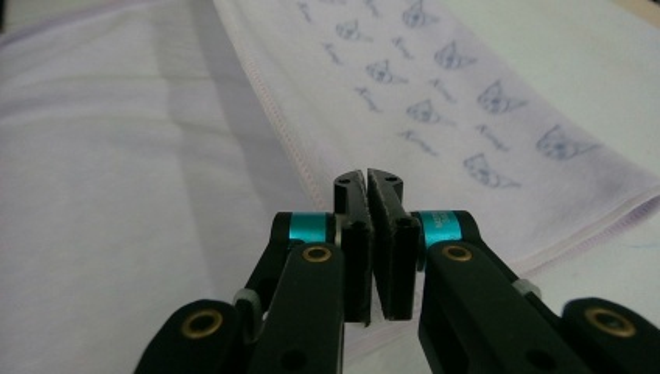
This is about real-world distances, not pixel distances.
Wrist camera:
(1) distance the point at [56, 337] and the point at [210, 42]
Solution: 9.1 inches
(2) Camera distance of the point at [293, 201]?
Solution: 7.9 inches
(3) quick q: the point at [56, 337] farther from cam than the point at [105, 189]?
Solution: nope
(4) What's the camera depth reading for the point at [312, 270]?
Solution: 2.6 inches
